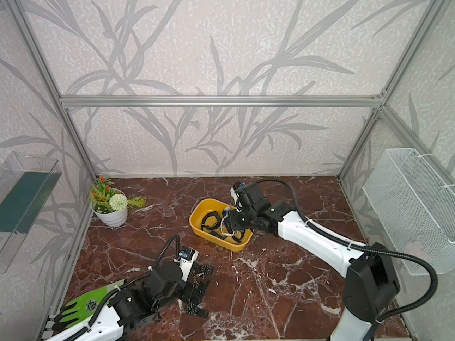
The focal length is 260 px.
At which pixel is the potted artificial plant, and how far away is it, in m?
(110, 205), 0.940 m
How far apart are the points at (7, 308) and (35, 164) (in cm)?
45.1
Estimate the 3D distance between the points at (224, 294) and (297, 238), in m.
0.412
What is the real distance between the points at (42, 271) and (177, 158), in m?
0.684
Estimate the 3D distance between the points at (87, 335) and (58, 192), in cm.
67.3
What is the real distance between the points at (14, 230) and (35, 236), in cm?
29.4
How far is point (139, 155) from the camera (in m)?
1.183
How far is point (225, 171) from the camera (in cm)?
125.9
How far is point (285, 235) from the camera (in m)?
0.610
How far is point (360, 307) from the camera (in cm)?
48.6
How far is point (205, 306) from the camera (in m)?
0.855
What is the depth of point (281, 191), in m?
1.182
